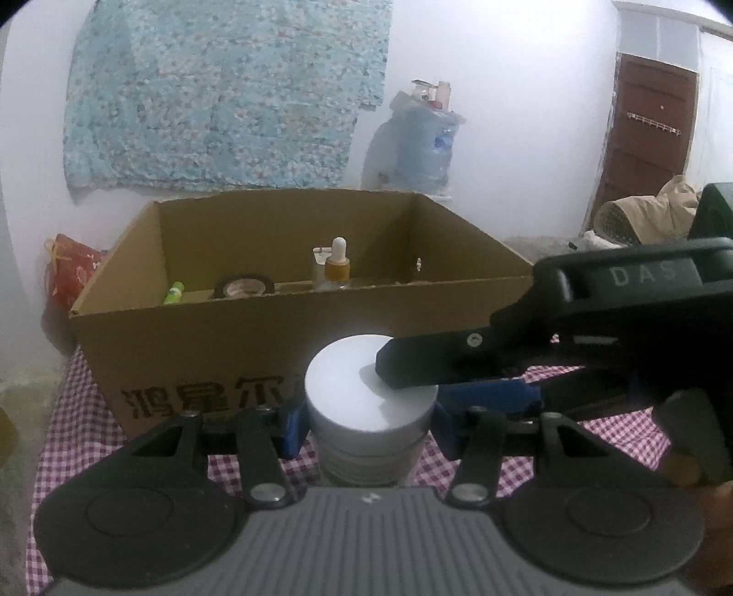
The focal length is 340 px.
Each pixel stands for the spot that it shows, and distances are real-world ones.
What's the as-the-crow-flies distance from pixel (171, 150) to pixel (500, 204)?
1828 mm.
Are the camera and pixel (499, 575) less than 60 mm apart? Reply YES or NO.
YES.
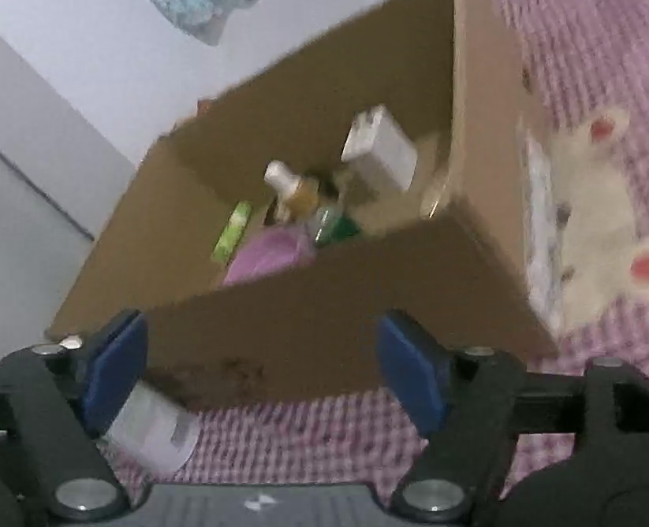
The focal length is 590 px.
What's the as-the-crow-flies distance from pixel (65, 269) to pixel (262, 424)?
1085 mm.
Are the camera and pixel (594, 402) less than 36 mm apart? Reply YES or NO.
NO.
